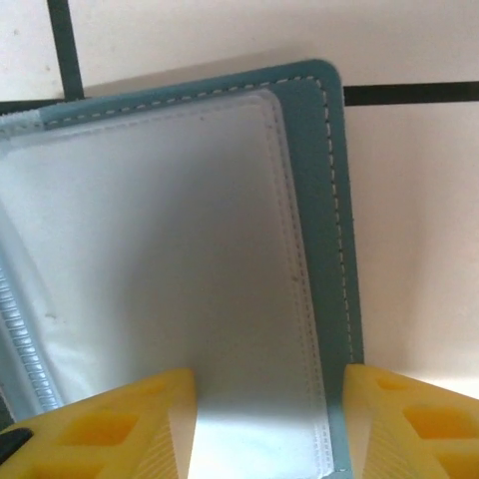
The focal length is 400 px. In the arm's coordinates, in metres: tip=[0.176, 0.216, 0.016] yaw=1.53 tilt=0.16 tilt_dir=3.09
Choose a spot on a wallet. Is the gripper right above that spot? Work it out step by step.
Wallet: at (134, 237)
Going straight down, the gripper lands at: (269, 379)
Gap right in the image ≈ -0.028 m
Gap up in the image ≈ 0.038 m
Image right, in the arm's axes = (cos(yaw), sin(yaw)) = (cos(1.53), sin(1.53)) = (0.041, 0.999)
Image up, in the arm's axes = (-sin(yaw), cos(yaw)) = (-0.999, 0.041)
Move = gap right × image right + gap up × image up = -0.028 × (0.041, 0.999) + 0.038 × (-0.999, 0.041) = (-0.039, -0.026) m
Target = tip + move = (0.176, 0.216) + (-0.039, -0.026) = (0.137, 0.190) m
Length of the move = √((-0.039)² + (-0.026)²) = 0.047 m
Lined up (within 0.02 m)? 0.047 ≥ 0.02, so no
